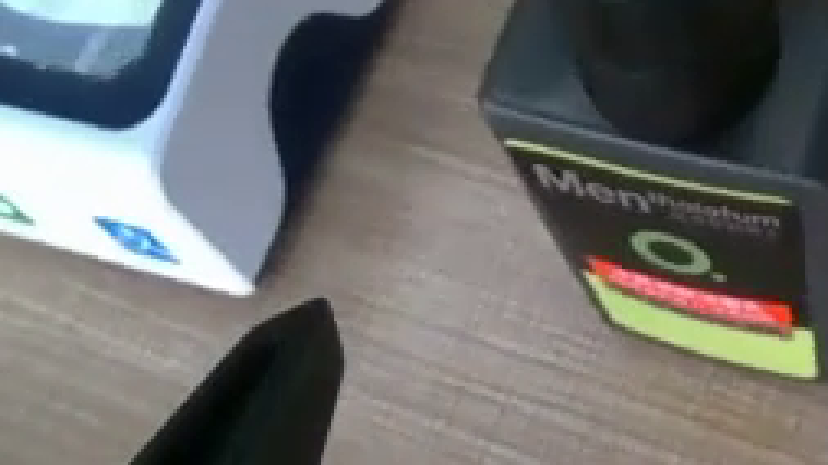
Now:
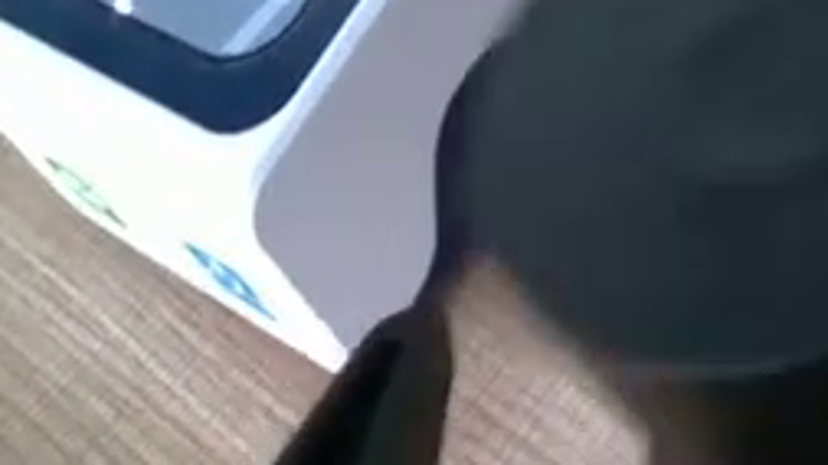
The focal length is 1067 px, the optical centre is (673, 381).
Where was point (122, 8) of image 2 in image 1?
[2, 53]
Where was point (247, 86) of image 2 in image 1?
[130, 89]
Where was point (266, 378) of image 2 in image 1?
[178, 314]
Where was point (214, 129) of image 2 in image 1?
[111, 126]
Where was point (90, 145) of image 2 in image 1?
[12, 161]
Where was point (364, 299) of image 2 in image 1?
[245, 230]
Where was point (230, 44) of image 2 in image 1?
[104, 66]
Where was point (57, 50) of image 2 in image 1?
out of view
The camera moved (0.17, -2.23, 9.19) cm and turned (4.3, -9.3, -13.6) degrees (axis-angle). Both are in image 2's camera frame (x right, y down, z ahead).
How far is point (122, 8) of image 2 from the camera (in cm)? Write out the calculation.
Same point in image 1: (2, 53)
Lens distortion: too large to triangulate
Estimated depth ≈ 19.4 cm
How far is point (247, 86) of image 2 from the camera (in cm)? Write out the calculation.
Same point in image 1: (130, 89)
Lens distortion: small
Without the rotation = (130, 89) rotated by (-4.3, 9.3, 13.6) degrees = (406, 98)
Shift in x = 406 - 247 = 159 px
Pixels from centre = 406 - 673 = -267 px
Depth = (focal length × move right - pixels from centre × move ahead) / shift = (1067 × 0.17 - (-267) × 9.19) / 159 = (181.39 - (-2453.73)) / 159 = 2635.12 / 159 = 16.6 cm
